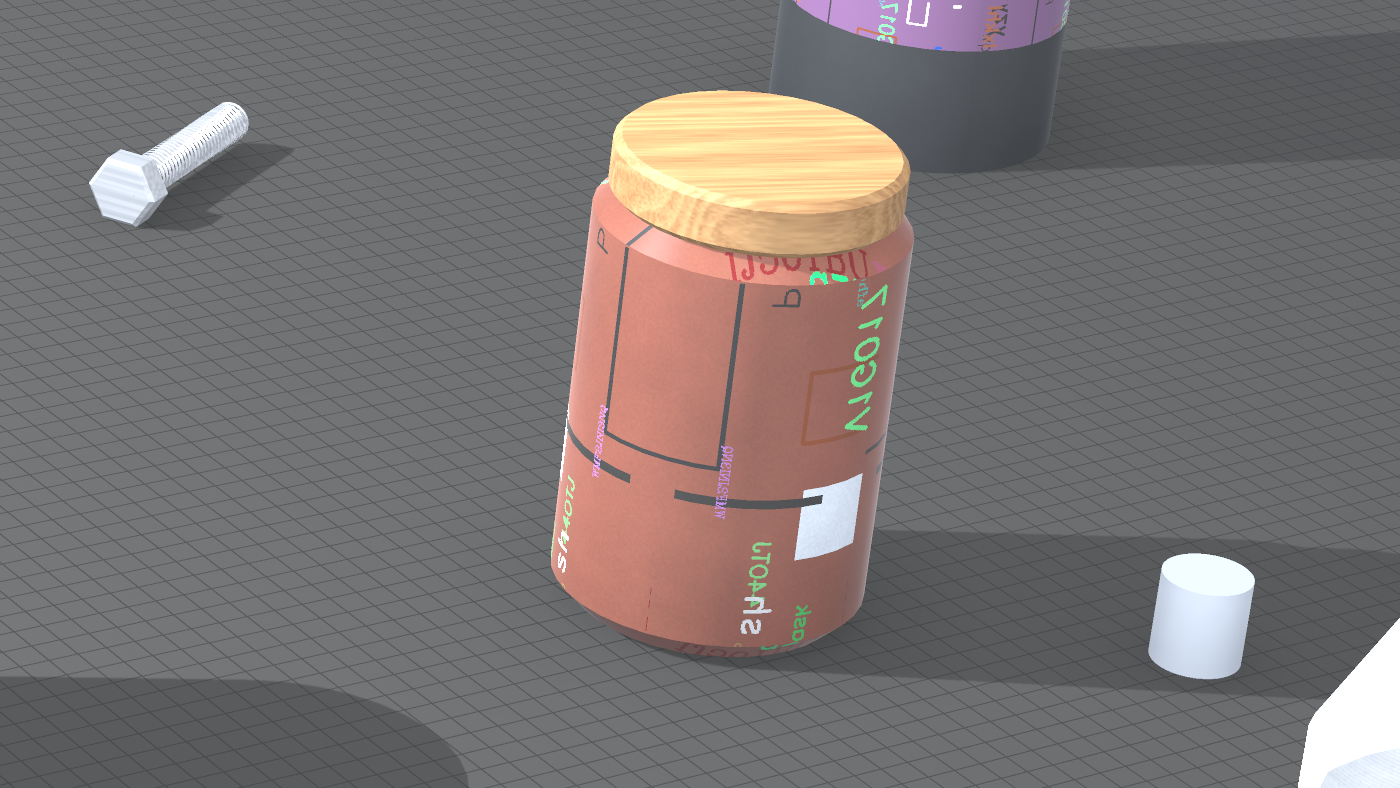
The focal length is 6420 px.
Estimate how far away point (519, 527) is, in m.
1.691
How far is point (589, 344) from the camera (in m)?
1.621
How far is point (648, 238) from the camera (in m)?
1.596
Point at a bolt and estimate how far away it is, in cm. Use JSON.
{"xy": [151, 172], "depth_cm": 183.6}
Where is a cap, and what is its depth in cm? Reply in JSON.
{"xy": [1201, 616], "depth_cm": 164.8}
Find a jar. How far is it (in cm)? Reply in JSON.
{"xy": [733, 373], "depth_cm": 159.6}
